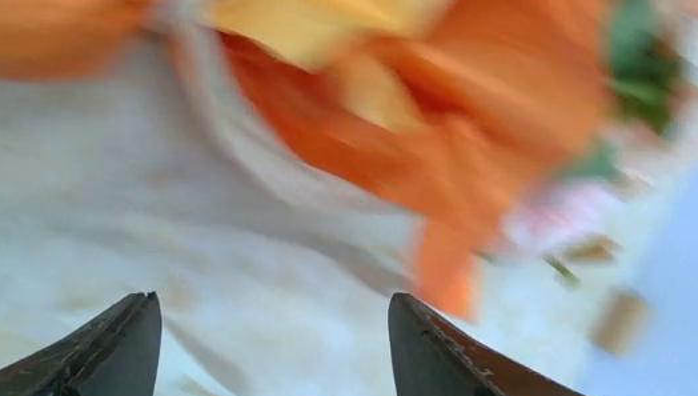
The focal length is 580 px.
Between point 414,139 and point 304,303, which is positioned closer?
point 414,139

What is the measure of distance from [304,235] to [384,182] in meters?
0.068

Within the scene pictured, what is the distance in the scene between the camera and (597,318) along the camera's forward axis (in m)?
0.508

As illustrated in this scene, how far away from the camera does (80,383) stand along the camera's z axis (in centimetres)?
8.5

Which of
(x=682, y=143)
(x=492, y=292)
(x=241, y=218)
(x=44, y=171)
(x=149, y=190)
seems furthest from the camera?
(x=492, y=292)

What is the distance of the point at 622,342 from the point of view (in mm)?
500

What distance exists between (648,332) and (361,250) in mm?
337

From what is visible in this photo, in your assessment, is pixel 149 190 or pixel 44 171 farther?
pixel 149 190

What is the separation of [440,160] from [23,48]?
5.65 inches

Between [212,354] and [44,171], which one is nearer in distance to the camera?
[44,171]

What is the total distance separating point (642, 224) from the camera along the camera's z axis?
0.496 meters

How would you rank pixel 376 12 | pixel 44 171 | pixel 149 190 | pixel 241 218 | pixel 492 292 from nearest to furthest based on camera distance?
pixel 376 12 < pixel 44 171 < pixel 149 190 < pixel 241 218 < pixel 492 292

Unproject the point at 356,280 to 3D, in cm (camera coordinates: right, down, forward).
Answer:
(0.3, 4.3, 30.2)

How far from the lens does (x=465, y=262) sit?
23.4cm

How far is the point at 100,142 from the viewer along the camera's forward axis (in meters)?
0.195

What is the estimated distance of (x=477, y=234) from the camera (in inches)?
9.16

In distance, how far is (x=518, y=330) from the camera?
1.412 ft

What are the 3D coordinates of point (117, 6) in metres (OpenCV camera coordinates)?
(-0.058, -0.048, 0.142)

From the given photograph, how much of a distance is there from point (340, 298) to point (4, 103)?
18.4cm

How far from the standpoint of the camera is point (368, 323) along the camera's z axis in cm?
32.1

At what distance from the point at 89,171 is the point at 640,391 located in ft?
1.595

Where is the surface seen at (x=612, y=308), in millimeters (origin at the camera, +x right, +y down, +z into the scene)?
(222, 95, 510)

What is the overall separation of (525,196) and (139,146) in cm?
15.4
